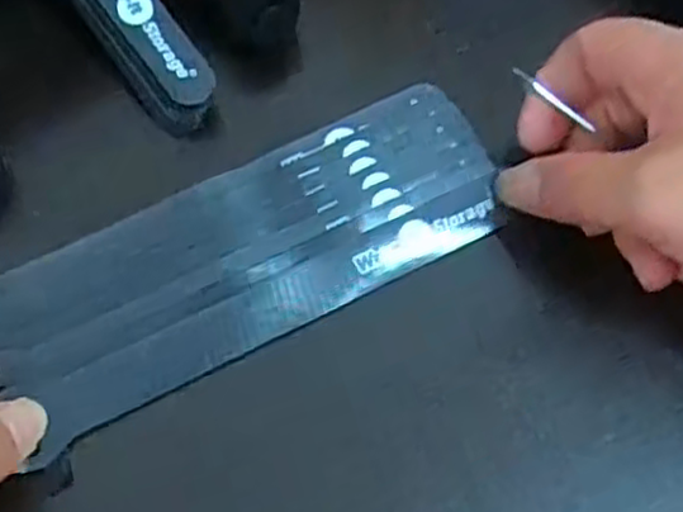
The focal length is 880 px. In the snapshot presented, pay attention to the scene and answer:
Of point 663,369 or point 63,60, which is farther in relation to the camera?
point 63,60

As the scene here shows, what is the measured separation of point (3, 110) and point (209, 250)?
10.0 cm

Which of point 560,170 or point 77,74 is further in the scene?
point 77,74

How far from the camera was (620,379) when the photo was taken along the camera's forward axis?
311mm

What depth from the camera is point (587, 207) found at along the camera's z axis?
0.286m

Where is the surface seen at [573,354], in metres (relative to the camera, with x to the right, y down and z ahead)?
(0.082, 0.035, 0.317)

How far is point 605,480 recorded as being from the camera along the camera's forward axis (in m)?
0.308

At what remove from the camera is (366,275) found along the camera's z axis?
0.311 metres

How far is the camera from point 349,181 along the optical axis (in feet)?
1.058

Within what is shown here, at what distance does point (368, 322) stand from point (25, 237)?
0.439 ft

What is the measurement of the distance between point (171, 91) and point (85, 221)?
6.2 centimetres

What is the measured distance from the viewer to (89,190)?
0.343m

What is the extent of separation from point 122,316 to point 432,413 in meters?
0.115

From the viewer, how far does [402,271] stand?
314mm

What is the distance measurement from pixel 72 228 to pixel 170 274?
51 mm

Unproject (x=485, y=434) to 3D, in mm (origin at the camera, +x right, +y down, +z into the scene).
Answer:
(51, 63, 315)

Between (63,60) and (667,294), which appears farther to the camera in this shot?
(63,60)

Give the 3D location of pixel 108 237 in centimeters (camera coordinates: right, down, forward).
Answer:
(-8.6, -0.7, 32.3)

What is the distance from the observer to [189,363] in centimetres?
30.4

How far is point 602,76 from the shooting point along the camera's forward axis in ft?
0.983

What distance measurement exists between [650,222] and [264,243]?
0.426ft
